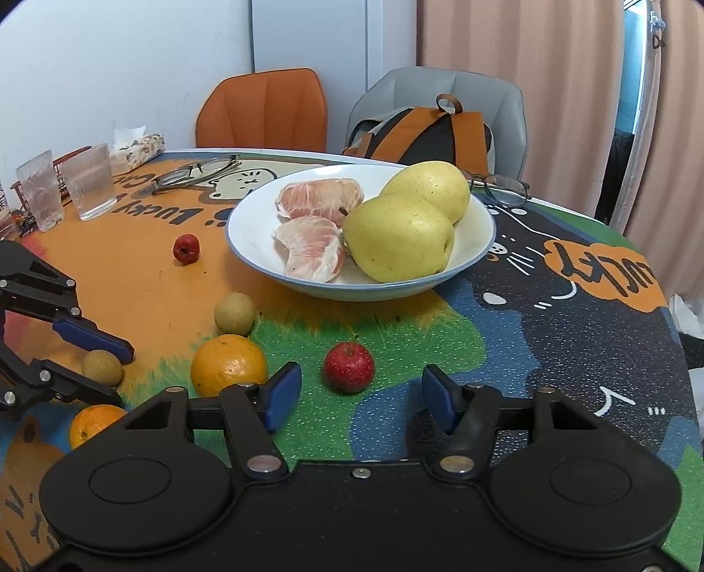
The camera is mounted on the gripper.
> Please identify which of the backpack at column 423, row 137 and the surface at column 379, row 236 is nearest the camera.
The surface at column 379, row 236 is in front.
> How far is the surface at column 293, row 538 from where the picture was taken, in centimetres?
The depth is 3.6 centimetres.
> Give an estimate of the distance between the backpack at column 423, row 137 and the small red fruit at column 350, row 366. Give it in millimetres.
Roughly 633 millimetres in a straight line.
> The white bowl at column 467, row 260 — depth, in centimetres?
Maybe 19.3 centimetres.
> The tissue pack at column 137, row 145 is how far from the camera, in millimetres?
529 millimetres from the camera.
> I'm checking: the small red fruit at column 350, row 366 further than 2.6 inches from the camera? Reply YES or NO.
YES
